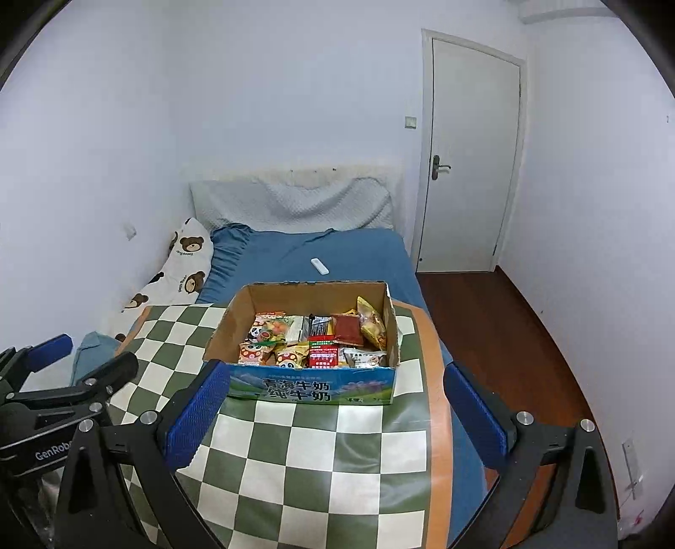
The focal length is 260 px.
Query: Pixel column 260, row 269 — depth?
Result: Roughly 145.6 centimetres
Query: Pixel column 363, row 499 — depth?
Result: Roughly 30.5 centimetres
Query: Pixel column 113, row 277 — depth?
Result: Roughly 93.9 centimetres
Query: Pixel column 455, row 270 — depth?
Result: Roughly 219.2 centimetres
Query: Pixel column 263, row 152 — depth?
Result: Roughly 156.6 centimetres
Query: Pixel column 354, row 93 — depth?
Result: Roughly 134.7 centimetres
